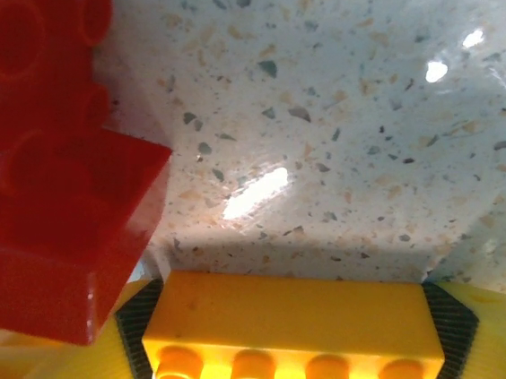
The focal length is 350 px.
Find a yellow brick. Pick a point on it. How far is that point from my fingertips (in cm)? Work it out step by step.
Where the fingertips would meet: pixel (293, 297), depth ≈ 9.3 cm
Yellow brick: pixel (220, 325), depth ≈ 7.7 cm
Forward = object depth − fingertip depth = 7.7 − 9.3 = -1.6 cm
Right of the fingertips ≈ -1.6 cm
Down from the fingertips ≈ 0.0 cm
Total distance = √(forward² + right² + down²) = √((-1.6)² + (-1.6)² + 0.0²) = 2.3 cm
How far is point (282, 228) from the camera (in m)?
0.080
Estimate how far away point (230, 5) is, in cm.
5.5
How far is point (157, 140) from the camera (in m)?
0.069
